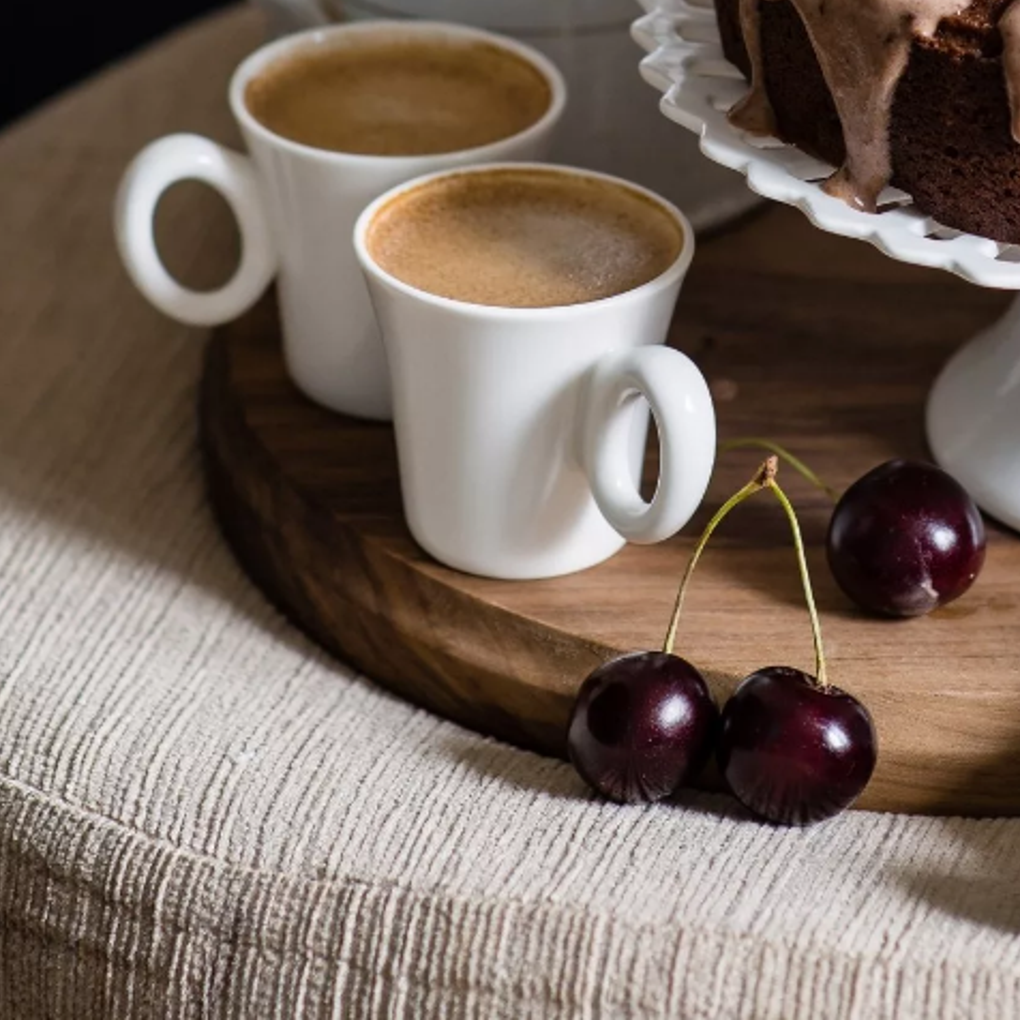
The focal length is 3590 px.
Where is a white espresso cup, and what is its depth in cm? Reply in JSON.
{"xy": [305, 213], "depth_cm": 70.5}
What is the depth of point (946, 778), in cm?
63.7
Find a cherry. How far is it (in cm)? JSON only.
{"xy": [793, 716], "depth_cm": 61.3}
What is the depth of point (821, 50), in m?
0.635
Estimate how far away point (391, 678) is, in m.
0.672
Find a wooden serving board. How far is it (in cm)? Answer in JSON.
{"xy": [746, 607], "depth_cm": 66.1}
